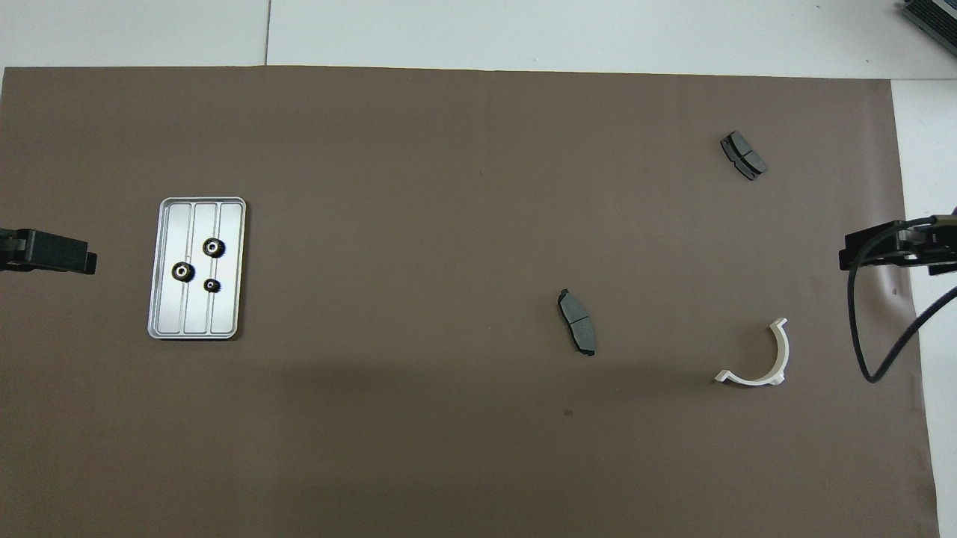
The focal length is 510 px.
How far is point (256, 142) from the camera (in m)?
0.902
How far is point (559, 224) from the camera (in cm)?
89.4
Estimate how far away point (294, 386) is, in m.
0.850
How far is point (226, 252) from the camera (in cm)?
87.0
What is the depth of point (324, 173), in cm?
89.8
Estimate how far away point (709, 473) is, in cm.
84.0
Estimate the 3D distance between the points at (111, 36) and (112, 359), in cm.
58.8
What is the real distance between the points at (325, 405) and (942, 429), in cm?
102.3
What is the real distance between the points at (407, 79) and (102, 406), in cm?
75.3
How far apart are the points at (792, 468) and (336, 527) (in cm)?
74.8
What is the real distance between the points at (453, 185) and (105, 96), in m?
0.653
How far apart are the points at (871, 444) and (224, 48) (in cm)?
131.6
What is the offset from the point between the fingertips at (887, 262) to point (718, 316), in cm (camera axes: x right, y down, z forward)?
-1.5, 8.8, 34.1
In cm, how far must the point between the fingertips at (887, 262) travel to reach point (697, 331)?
35.2
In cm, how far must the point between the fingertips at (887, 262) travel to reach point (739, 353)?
35.9
